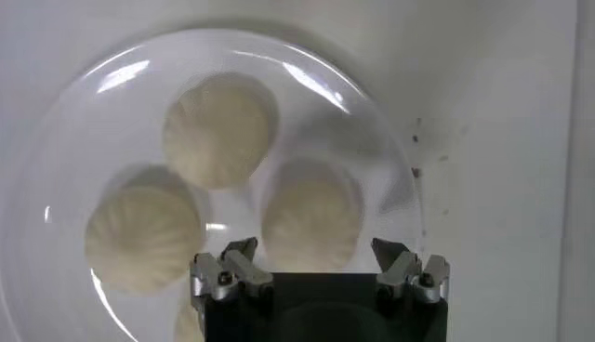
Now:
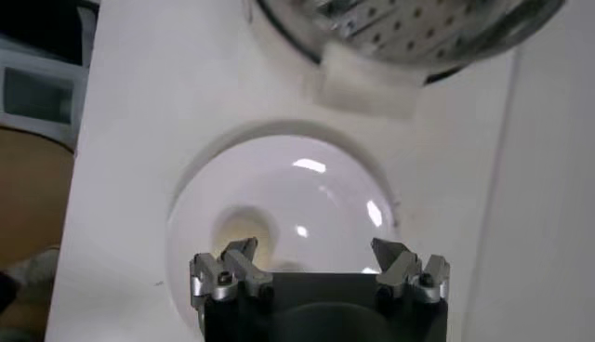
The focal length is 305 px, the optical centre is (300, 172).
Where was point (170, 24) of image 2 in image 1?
out of view
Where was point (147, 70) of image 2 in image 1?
out of view
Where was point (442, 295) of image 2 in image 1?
on the gripper
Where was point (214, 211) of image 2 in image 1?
[89, 185]
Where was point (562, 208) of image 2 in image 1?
out of view
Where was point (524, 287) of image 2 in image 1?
out of view
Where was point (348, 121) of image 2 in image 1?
[303, 13]
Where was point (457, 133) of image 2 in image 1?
[496, 14]
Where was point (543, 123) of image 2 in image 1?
out of view
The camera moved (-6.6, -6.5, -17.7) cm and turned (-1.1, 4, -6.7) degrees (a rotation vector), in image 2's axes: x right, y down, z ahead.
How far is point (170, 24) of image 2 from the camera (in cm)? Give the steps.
Same point in image 1: out of view, so can't triangulate
Depth by eye ≈ 38.9 cm
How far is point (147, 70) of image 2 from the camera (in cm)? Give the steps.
Same point in image 1: out of view, so can't triangulate
Depth by eye ≈ 38.9 cm
